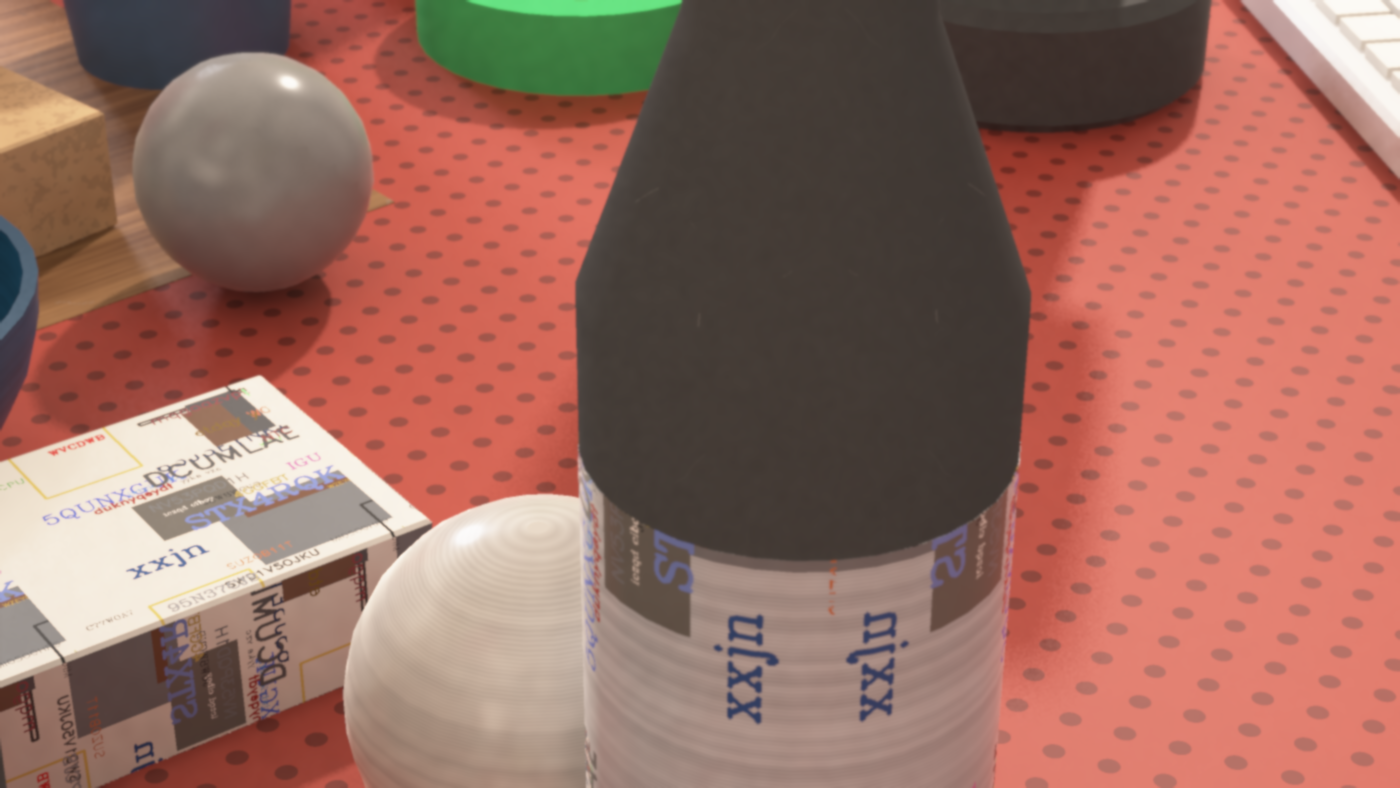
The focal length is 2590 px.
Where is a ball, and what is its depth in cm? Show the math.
Position in the image: (252, 172)
Opposite edges: (186, 72), (319, 272)
Size in pixels = sqrt((319 - 186)^2 + (272 - 72)^2) = 240 px
Actual size: about 5.6 cm
Distance from the camera = focal length * actual size / size in pixels = 2590 * 5.6 / 240 = 60.4 cm
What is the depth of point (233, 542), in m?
0.481
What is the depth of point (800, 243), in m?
0.312
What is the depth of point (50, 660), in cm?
45.0
